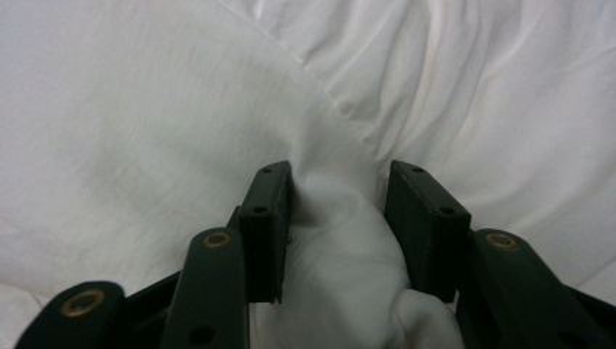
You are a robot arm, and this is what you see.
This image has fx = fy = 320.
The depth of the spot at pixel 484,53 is 13.3 cm.
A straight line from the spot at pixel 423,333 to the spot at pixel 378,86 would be 8.7 cm long.
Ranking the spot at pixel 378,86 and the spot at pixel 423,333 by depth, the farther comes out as the spot at pixel 378,86.
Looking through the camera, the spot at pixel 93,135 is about 13.6 cm away.
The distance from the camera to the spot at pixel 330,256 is 9.0 cm.
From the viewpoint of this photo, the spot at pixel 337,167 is 12.0 cm away.
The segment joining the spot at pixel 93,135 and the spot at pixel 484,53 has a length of 17.1 cm.
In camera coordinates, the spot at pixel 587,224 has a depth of 11.8 cm.
